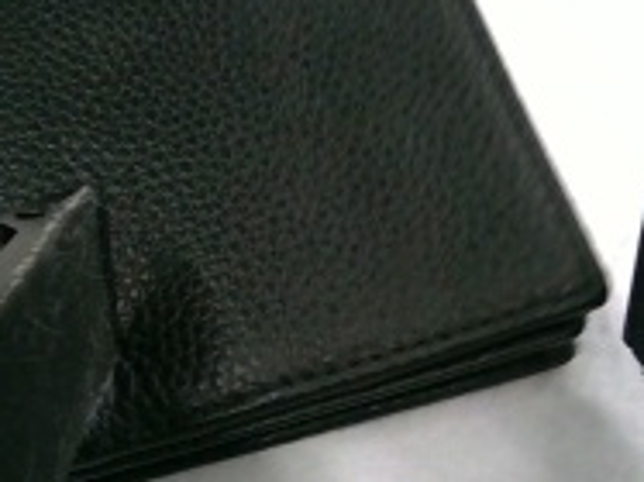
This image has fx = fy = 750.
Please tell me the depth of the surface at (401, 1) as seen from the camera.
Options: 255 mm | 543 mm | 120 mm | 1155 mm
120 mm
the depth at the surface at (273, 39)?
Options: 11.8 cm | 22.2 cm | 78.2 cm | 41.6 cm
11.8 cm
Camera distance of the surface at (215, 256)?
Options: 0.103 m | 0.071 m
0.103 m
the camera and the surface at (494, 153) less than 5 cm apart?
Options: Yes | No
No
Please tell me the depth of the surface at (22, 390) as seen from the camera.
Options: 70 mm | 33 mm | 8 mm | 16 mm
70 mm
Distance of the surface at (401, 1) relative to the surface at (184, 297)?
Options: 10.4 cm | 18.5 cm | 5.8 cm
5.8 cm
